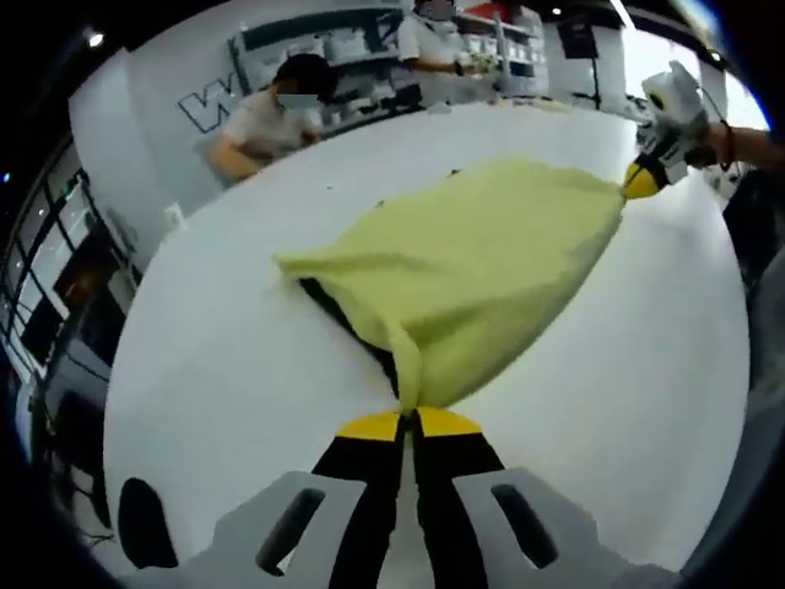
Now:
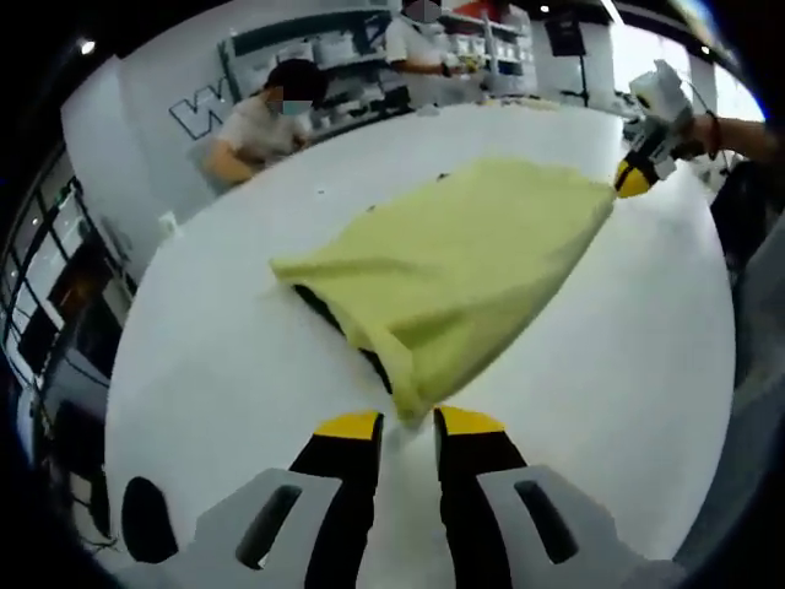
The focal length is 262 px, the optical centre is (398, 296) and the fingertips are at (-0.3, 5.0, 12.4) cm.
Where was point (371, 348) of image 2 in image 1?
[383, 345]
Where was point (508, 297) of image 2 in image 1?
[522, 296]
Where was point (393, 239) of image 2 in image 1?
[405, 235]
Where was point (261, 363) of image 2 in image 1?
[265, 361]
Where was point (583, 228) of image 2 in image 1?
[596, 231]
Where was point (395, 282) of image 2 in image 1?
[407, 279]
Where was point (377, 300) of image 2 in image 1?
[389, 296]
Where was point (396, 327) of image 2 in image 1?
[410, 323]
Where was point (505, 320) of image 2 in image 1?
[518, 321]
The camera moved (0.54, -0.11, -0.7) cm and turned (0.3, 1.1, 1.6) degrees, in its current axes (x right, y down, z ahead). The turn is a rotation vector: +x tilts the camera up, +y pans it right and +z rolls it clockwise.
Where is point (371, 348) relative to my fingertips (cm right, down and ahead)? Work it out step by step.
Match in image 1: (383, 345)
Lens distortion: small
With the camera's turn undone = (383, 345) rotated by (-0.3, -1.1, -1.6) degrees = (379, 347)
Disparity in x = 379 − 371 = 8 px, too small to triangulate
Depth ≈ 16.0 cm
Right of the camera = (x − centre x) × depth / focal length = (371 − 398) × 16.0 / 262 = -1.6 cm
Down from the camera = (y − centre y) × depth / focal length = (348 − 296) × 16.0 / 262 = 3.2 cm
Offset = (right, down, depth) − fingertips = (-1.6, 3.2, 16.0) − (-0.3, 5.0, 12.4) = (-1.3, -1.8, 3.6) cm
Would closing now pinch that exact spot? no
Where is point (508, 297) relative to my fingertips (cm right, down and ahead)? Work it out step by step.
Match in image 1: (522, 296)
Lens distortion: too large to triangulate
Depth ≈ 15.8 cm
Right of the camera ≈ 7.0 cm
Down from the camera ≈ 0.1 cm
Offset = (right, down, depth) − fingertips = (7.0, 0.1, 15.8) − (-0.3, 5.0, 12.4) = (7.3, -4.9, 3.4) cm
Would closing now pinch that exact spot? no
